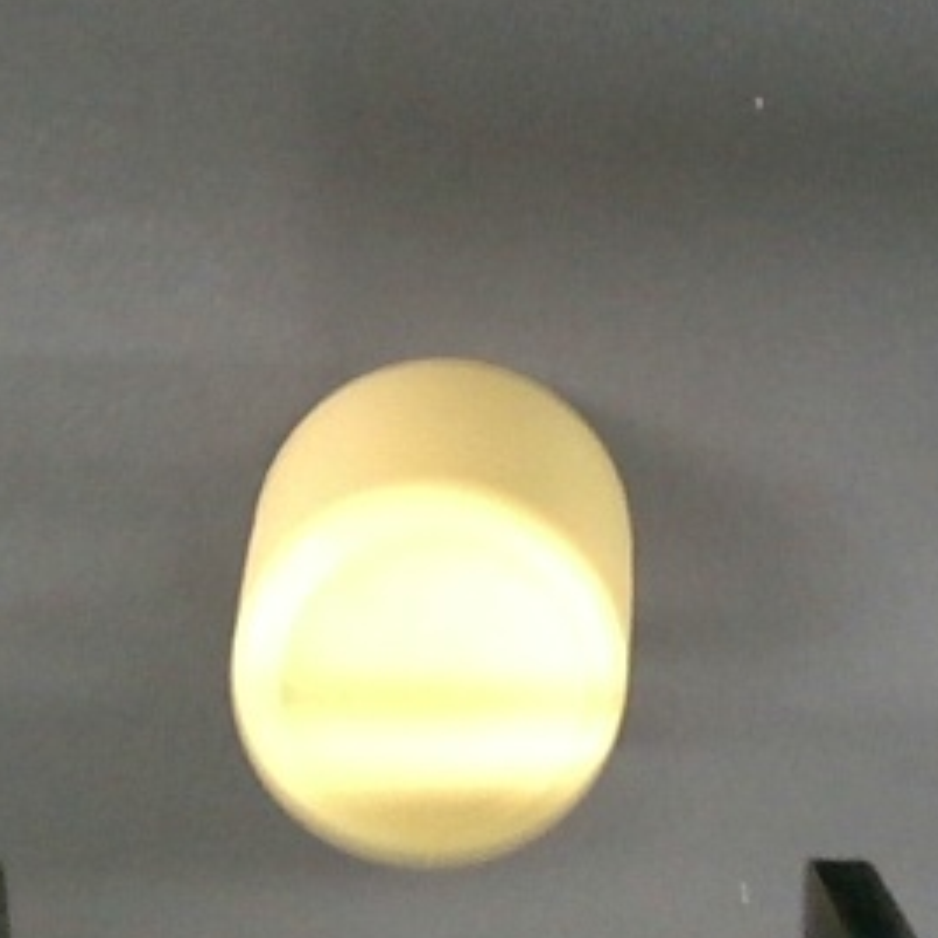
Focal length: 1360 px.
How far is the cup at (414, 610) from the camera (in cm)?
19.5
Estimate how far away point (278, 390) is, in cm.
26.8
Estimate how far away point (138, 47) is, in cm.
25.8
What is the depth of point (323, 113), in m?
0.26
